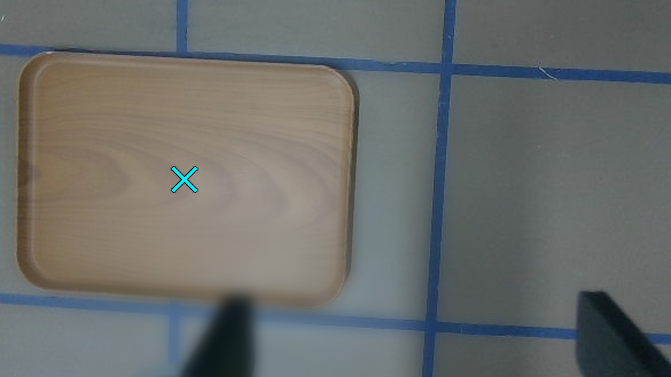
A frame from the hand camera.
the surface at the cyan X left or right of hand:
Left
